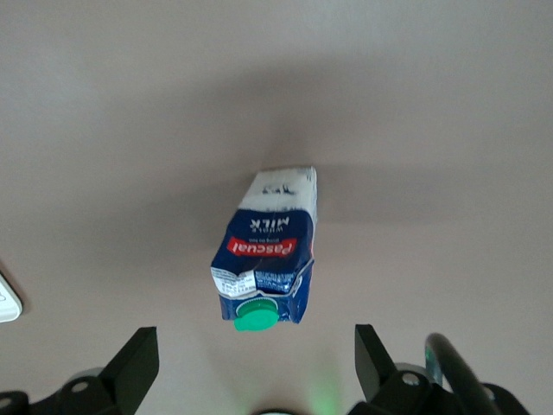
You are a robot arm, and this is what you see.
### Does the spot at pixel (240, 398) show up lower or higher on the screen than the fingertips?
In the photo, the spot at pixel (240, 398) appears lower than the fingertips.

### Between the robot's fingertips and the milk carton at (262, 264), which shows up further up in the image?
The milk carton at (262, 264) is further up in the image.

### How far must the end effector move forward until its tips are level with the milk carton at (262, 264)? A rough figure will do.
9 centimeters ahead.

